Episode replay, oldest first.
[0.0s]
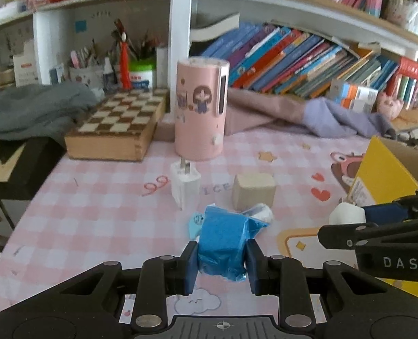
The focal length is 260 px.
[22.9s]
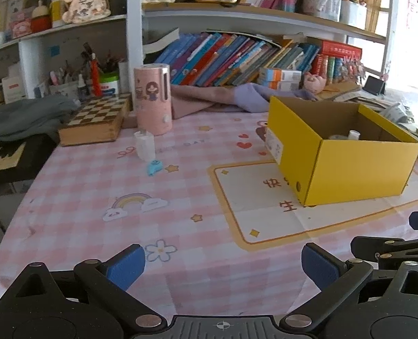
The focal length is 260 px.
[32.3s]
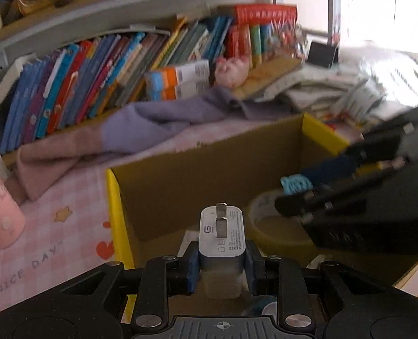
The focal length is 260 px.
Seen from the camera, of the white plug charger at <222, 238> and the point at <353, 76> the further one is the point at <353, 76>.
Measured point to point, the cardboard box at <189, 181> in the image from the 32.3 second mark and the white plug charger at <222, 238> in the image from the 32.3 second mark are 165 mm apart.
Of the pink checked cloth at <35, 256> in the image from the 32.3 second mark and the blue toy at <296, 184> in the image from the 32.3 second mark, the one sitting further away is the pink checked cloth.
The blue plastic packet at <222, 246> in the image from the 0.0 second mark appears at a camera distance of 139 mm.
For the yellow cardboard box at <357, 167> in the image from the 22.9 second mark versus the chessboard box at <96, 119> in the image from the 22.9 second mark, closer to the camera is the yellow cardboard box.
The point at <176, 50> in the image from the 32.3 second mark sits 572 mm from the camera.
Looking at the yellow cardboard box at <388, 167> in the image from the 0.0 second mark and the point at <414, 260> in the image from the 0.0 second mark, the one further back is the yellow cardboard box at <388, 167> in the image from the 0.0 second mark.
